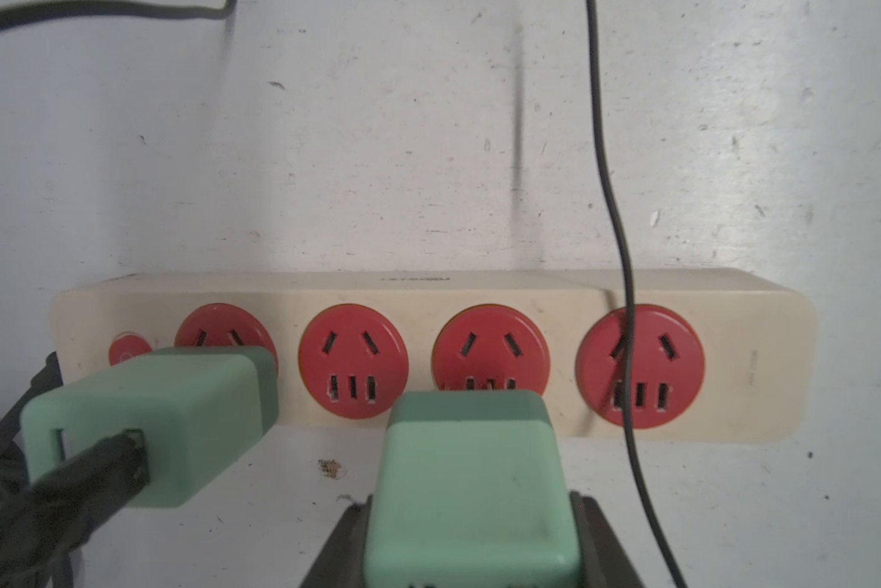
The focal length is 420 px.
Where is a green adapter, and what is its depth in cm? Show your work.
Location: (470, 538)
Endpoints: (371, 509), (571, 509)
Size in the image = 571 - 371 = 200 px
Physical size ≈ 3.7 cm
Depth = focal length · physical size / size in the image = 420 · 3.7 / 200 = 7.8 cm
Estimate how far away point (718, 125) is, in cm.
13.7
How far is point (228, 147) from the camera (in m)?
0.161
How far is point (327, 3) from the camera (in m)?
0.146
